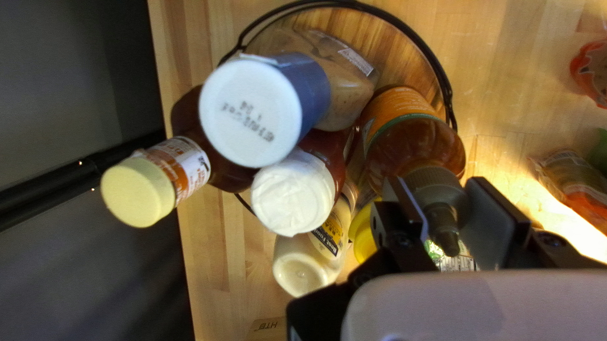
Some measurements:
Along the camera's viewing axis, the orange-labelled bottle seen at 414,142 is 17.6 cm out.
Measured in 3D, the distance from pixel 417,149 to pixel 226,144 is 10.0 cm.
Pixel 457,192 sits 14.6 cm from the camera.
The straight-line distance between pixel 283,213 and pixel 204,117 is 9.6 cm.
